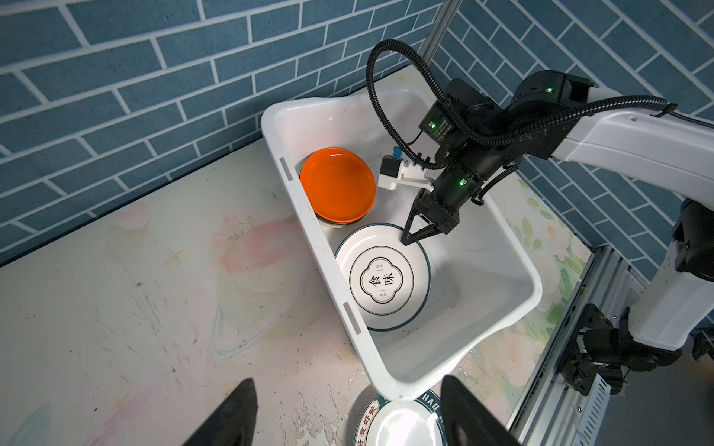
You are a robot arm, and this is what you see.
- distance camera to the surface at (175, 43) (inches): 12.2
- distance the bin at pixel (463, 294) to the black-rimmed plate at pixel (381, 278) (inches): 6.9
- distance camera to the bin at pixel (463, 294) (inches): 19.9
- lens-to-black-rimmed plate at pixel (381, 278) distance (inches): 18.9
- more distant: the surface at (289, 175) or the surface at (526, 322): surface at (526, 322)
